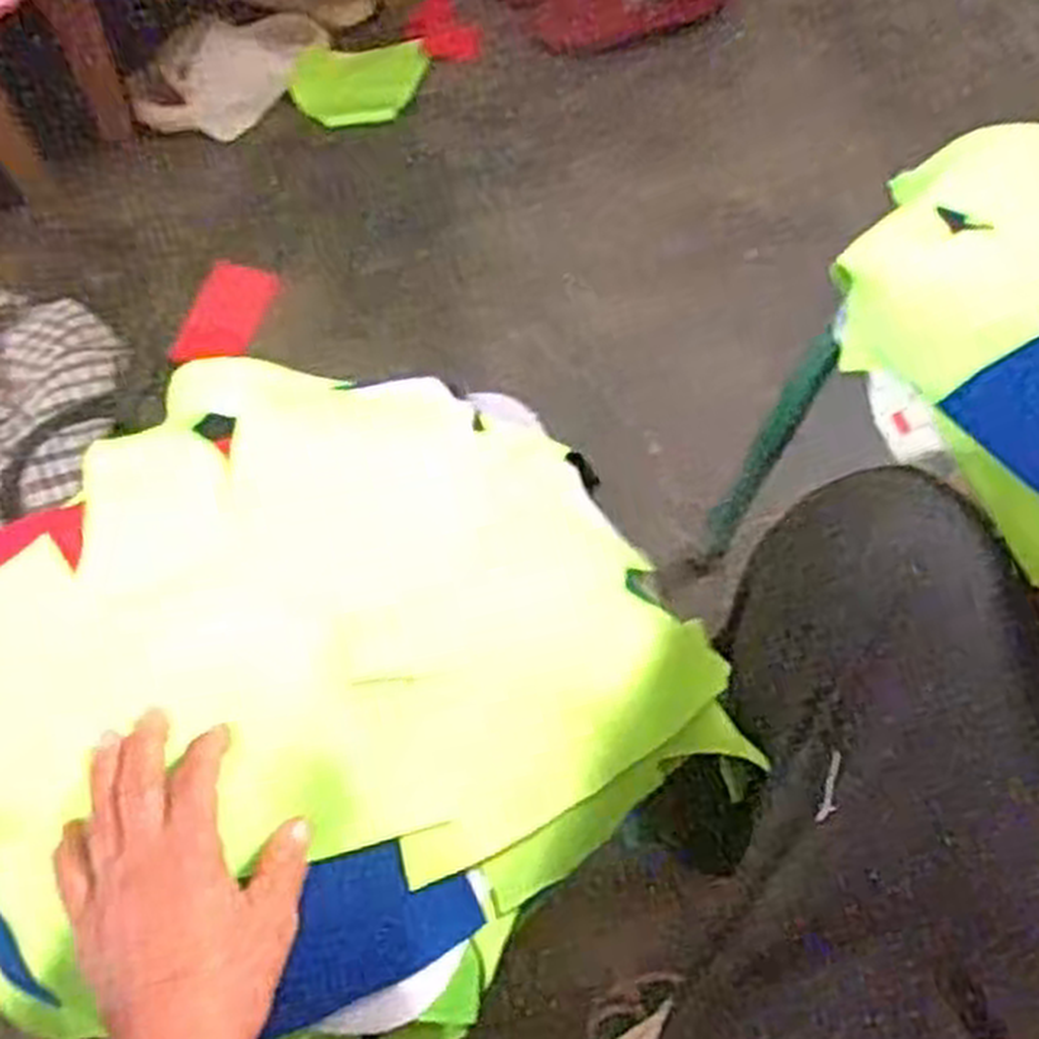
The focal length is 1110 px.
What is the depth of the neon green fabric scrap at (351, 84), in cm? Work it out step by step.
Opposite edges: (288, 83), (426, 73)
True span ~ 15.1 cm
Apparent span = sqrt((426 - 288)**2 + (83 - 73)**2) = 138 px
Distance = focal length * true span / apparent span = 1110 * 15.1 / 138 = 121.5 cm
